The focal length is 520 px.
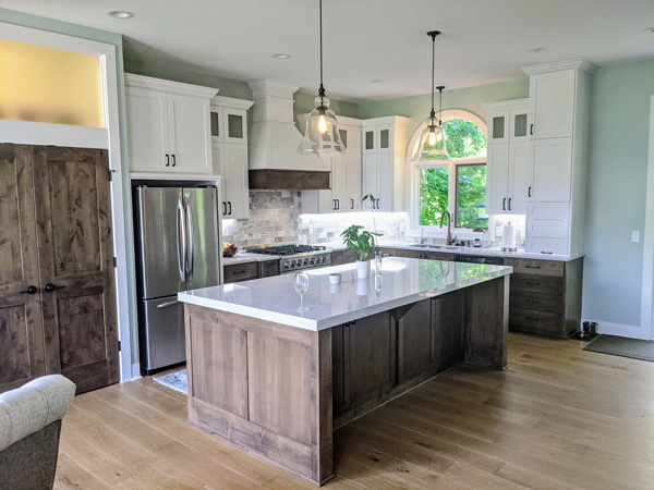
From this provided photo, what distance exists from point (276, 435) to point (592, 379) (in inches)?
110

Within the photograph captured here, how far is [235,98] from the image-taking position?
5.66 metres

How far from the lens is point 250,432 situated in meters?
3.12

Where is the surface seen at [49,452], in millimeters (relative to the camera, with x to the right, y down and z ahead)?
(-1082, 810, 2010)

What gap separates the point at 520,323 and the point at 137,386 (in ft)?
12.8

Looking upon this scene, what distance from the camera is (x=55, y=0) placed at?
339 centimetres

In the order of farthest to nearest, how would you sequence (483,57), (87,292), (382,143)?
1. (382,143)
2. (483,57)
3. (87,292)

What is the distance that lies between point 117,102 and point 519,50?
140 inches

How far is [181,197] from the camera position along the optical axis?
4582 mm

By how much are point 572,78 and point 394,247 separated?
2779 mm

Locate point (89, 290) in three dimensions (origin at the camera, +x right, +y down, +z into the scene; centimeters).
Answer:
(-189, 36, 411)

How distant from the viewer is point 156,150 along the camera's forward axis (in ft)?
15.0

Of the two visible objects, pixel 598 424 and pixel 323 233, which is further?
pixel 323 233

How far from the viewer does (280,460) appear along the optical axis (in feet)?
9.68

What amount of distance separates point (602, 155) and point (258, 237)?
394cm

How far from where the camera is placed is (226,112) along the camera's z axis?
5.47 m

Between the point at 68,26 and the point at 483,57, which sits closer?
the point at 68,26

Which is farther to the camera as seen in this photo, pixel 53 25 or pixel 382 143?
pixel 382 143

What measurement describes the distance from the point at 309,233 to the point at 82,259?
3.33 m

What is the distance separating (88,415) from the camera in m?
3.70

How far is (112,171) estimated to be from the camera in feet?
13.7

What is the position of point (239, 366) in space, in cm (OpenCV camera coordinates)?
(-53, 74, 314)

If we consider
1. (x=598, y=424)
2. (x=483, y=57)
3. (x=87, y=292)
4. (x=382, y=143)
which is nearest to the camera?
(x=598, y=424)
